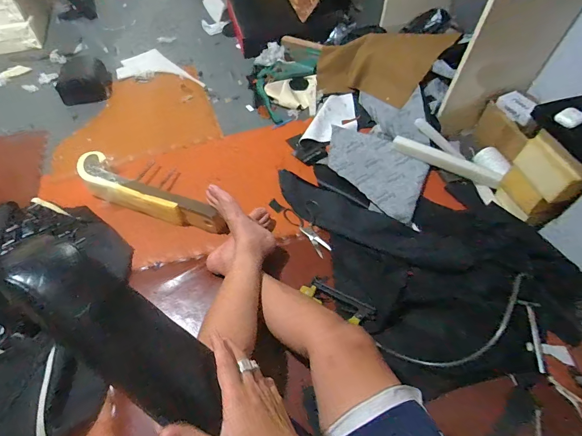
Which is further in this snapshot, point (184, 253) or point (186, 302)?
point (184, 253)

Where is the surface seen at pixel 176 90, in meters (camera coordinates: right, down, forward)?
(-0.475, -0.526, 1.333)

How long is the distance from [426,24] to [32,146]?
5.035ft

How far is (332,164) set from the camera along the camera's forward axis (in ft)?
3.682

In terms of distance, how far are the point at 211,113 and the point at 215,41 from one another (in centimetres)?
50.6

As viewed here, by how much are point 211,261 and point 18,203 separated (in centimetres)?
71.6

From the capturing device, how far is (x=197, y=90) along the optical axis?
1.325 metres

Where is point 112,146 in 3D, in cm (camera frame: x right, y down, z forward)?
(-66.2, -26.6, 117.4)

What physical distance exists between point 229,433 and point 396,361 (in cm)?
61.3

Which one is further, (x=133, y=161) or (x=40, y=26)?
(x=40, y=26)

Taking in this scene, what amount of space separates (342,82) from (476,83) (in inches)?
17.97

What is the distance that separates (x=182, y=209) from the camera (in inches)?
36.92

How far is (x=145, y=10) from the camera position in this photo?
1726mm

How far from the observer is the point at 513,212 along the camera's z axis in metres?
1.033

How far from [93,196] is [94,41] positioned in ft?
3.323

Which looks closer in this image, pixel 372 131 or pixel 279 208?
pixel 279 208

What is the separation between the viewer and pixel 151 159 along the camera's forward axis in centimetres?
114.4

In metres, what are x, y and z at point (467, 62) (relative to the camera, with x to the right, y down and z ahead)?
(0.500, -0.447, 1.012)

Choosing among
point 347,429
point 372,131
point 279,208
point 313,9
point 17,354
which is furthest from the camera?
point 313,9

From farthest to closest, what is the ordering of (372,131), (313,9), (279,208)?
(313,9)
(372,131)
(279,208)

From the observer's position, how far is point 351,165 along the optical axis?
109.9 cm

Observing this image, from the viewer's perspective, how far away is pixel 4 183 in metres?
1.043

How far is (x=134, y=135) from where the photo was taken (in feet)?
3.973
